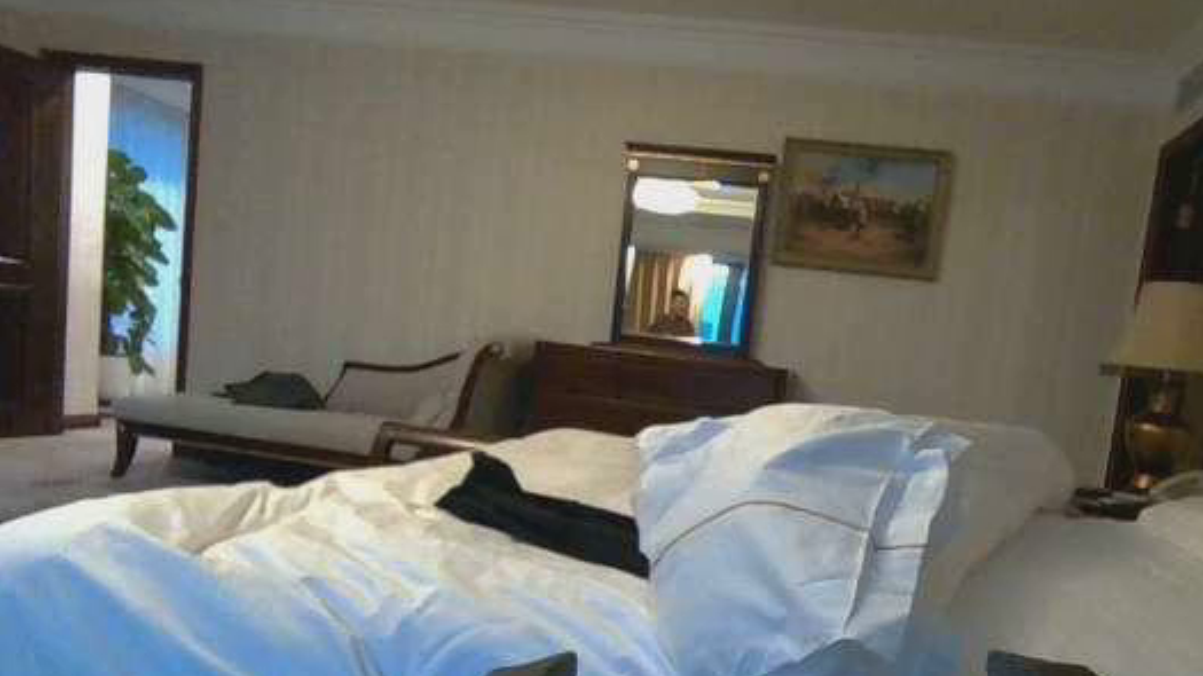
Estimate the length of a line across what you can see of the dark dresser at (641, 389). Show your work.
Real size ≈ 112.4 cm
Opposite edges: (534, 384), (783, 397)
Size in pixels = √((783 - 534)² + (397 - 384)²) = 249 px
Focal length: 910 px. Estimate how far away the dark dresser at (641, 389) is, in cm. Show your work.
Depth = focal length × real size / size in pixels = 910 × 112.4 / 249 = 410.8 cm
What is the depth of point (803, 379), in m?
4.422
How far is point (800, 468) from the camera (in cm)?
89.4
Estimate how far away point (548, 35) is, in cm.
441.9
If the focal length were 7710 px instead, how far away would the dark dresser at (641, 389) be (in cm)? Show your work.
Depth = focal length × real size / size in pixels = 7710 × 112.4 / 249 = 3480.3 cm
